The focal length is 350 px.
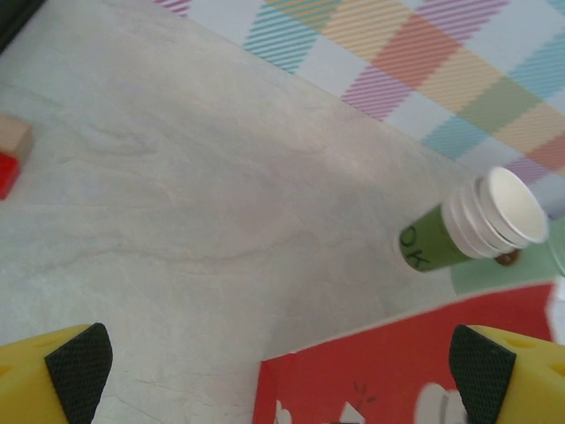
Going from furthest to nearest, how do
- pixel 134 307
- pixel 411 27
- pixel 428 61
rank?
pixel 428 61 → pixel 411 27 → pixel 134 307

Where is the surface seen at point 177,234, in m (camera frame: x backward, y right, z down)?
(-0.344, -0.099, 0.021)

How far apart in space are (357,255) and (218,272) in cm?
18.7

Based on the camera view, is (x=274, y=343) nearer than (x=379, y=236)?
Yes

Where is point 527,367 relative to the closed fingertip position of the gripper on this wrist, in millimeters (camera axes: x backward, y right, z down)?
(25, 49, -5)

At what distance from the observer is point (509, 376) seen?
7.2 cm

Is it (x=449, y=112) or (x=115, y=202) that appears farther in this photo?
(x=449, y=112)

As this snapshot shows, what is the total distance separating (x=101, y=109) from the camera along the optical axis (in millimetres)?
365

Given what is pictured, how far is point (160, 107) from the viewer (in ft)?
1.314

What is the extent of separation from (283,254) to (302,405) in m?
0.173

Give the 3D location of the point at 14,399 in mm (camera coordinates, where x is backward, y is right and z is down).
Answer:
(-62, -47, 34)

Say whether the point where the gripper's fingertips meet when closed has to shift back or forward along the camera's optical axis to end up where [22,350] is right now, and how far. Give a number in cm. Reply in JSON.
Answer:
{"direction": "back", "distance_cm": 1.8}

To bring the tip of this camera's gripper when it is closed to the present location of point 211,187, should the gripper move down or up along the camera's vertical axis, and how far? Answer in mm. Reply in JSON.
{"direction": "up", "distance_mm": 63}

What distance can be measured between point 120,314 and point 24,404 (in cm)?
24.6

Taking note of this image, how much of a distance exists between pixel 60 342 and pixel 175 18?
50.5 centimetres

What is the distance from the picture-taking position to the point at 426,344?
0.171 metres

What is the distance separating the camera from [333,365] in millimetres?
230

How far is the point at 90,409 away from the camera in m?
0.086

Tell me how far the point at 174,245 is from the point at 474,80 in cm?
49.1

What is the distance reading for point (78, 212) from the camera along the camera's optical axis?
0.310 meters

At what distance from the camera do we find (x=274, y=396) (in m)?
0.278

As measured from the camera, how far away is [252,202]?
0.401 m

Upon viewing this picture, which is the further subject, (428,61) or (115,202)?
(428,61)

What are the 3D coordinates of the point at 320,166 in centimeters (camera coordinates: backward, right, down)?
(-48.0, 6.0, -6.4)

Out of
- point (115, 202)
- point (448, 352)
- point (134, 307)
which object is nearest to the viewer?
point (448, 352)

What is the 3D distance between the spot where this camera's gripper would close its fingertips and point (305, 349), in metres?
0.188

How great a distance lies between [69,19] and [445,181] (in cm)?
60.2
